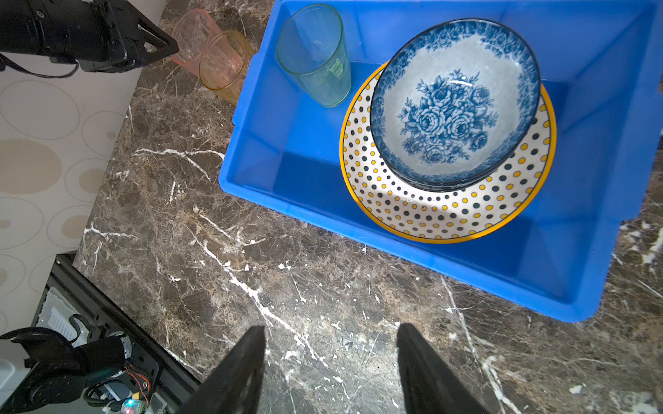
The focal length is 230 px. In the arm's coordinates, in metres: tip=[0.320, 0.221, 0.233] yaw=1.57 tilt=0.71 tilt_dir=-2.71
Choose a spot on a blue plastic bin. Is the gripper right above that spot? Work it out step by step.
Blue plastic bin: pixel (542, 262)
Going straight down, the gripper lands at: (387, 275)
Error right in the image ≈ 0.146 m
Error up in the image ≈ 0.020 m
Image right, in the arm's axes = (cos(yaw), sin(yaw)) = (cos(1.57), sin(1.57)) = (0.001, 1.000)
Image up, in the arm's axes = (-sin(yaw), cos(yaw)) = (-1.000, 0.001)
Move = error right × image right + error up × image up = 0.146 × (0.001, 1.000) + 0.020 × (-1.000, 0.001) = (-0.020, 0.146) m
New position = tip + move = (0.320, 0.221) + (-0.020, 0.146) = (0.300, 0.367) m
Length of the move = √((-0.020)² + 0.146²) = 0.147 m
Lined up (within 0.02 m)? 0.147 ≥ 0.02, so no
